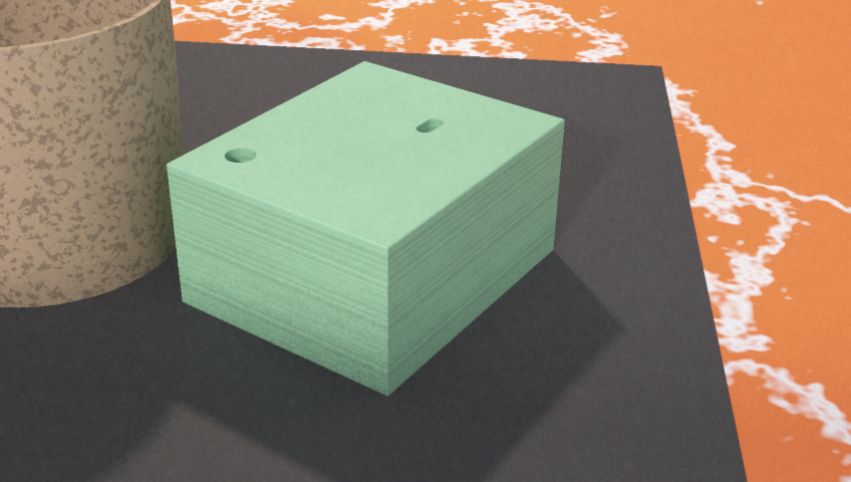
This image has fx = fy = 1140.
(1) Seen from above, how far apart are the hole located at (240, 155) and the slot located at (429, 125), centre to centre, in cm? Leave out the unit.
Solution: 8.6
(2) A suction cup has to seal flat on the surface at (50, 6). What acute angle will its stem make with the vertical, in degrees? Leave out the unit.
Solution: 89
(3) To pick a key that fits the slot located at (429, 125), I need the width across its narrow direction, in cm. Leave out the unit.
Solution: 0.8
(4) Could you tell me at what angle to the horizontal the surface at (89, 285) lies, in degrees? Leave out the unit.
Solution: 86
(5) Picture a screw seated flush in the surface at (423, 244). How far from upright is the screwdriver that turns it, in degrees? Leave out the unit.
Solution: 90
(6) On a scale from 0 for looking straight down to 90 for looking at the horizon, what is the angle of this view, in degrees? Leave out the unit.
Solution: 58
